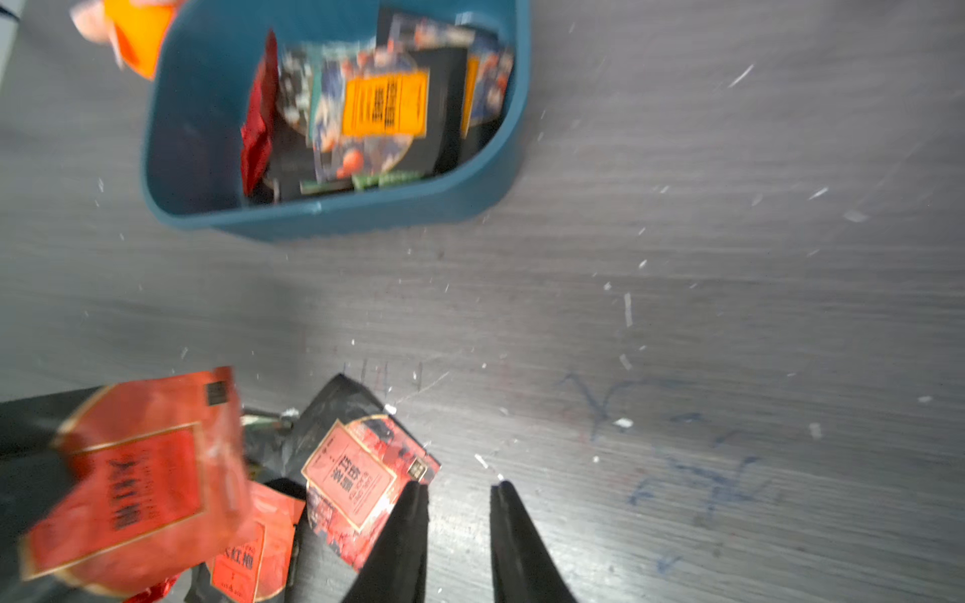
Before I pick it up, is the orange label located at (x=350, y=476) wider than 3 centimetres? Reply YES or NO. YES
Depth reading at the red sachet located at (x=259, y=124)? Answer in centimeters. Answer in a sentence. The depth of the red sachet located at (x=259, y=124) is 21.4 centimetres.
Estimate how far from the lens the orange label located at (x=350, y=476) is. Answer in centimeters. Answer in a sentence. By my estimate, the orange label located at (x=350, y=476) is 20.7 centimetres from the camera.
